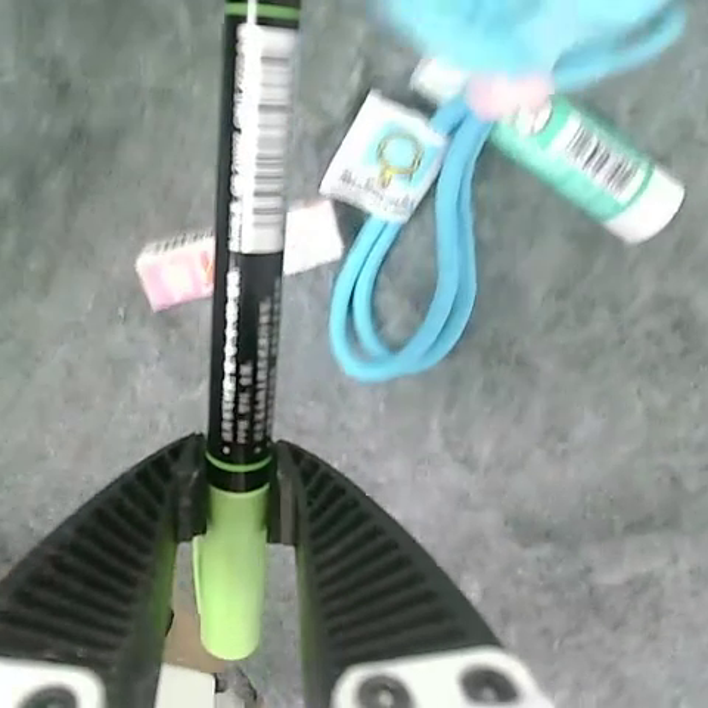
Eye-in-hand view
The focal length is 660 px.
With the gripper camera fixed, should the green-and-white glue stick at (x=571, y=148) be shifted right or left to centre it horizontally? Answer: Left
Does the paper tag at (x=384, y=168) measure more than 1.8 cm in width? Return a boolean. Answer: True
Looking at this image, is the paper tag at (x=384, y=168) placed to the right or the left of the green-and-white glue stick at (x=571, y=148)? Answer: Left
